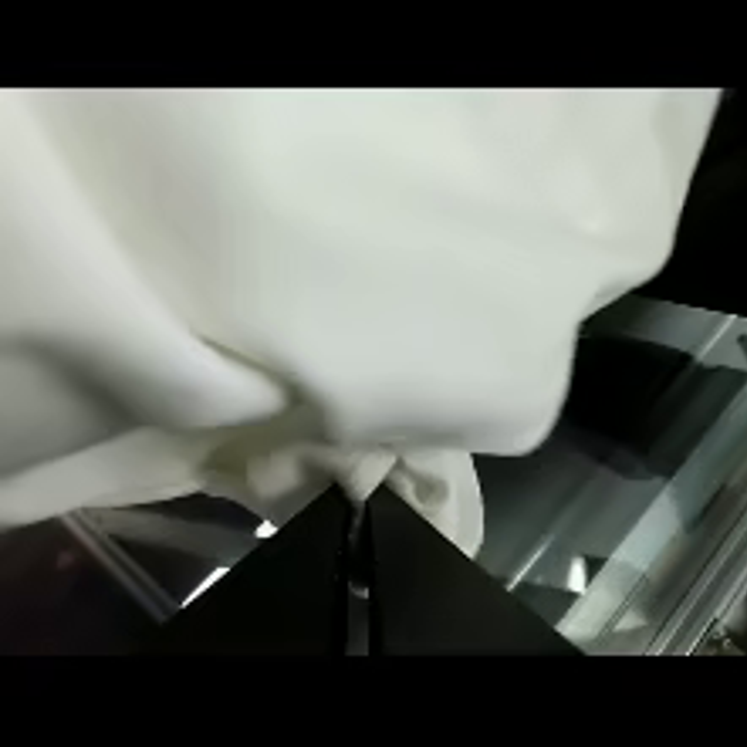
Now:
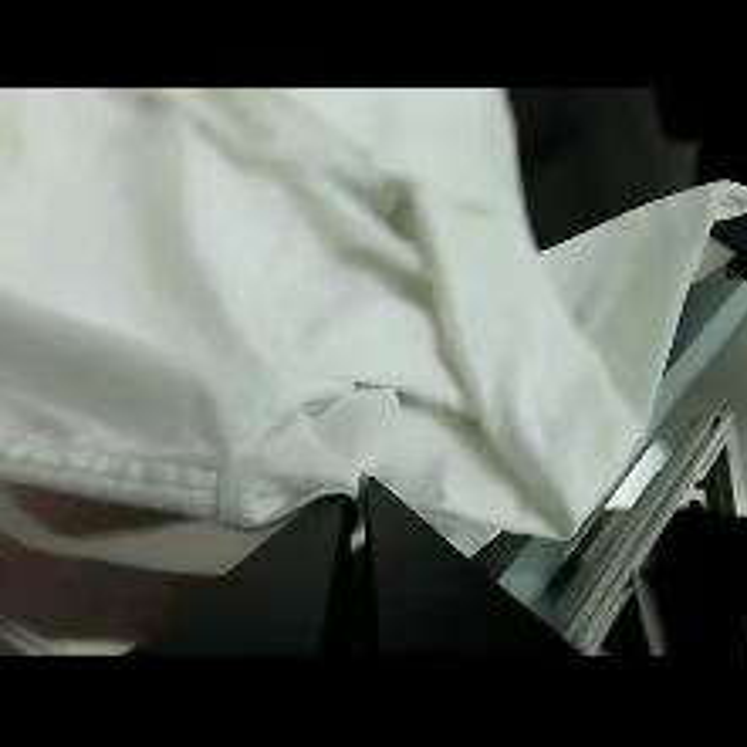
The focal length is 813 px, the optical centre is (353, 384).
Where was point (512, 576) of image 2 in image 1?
[615, 560]
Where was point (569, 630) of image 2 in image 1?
[692, 598]
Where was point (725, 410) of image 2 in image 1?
out of view
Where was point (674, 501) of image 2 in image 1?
out of view
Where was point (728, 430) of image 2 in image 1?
out of view
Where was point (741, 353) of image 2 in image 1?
out of view
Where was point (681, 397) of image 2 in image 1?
out of view
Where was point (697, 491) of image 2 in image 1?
out of view
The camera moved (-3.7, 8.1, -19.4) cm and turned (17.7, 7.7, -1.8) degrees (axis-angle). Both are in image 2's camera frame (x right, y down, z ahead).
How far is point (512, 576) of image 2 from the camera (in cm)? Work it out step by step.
Same point in image 1: (615, 560)
Lens distortion: small
Without the rotation = (615, 560) rotated by (-17.7, -7.7, 1.8) degrees = (513, 847)
Disparity in y = 847 - 576 = 271 px
Pixels from centre = 847 - 384 = 463 px
Depth = (focal length * move down - pixels from centre * move ahead) / disparity = (813 * 8.1 - 463 * (-19.4)) / 271 = (6585.3 - (-8982.2)) / 271 = 15567.5 / 271 = 57.4 cm
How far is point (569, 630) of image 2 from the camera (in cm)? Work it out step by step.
Same point in image 1: (692, 598)
Lens distortion: small
Without the rotation = (692, 598) rotated by (-17.7, -7.7, 1.8) degrees = (596, 892)
Disparity in y = 892 - 630 = 262 px
Pixels from centre = 892 - 384 = 508 px
Depth = (focal length * move down - pixels from centre * move ahead) / disparity = (813 * 8.1 - 508 * (-19.4)) / 262 = (6585.3 - (-9855.2)) / 262 = 16440.5 / 262 = 62.8 cm
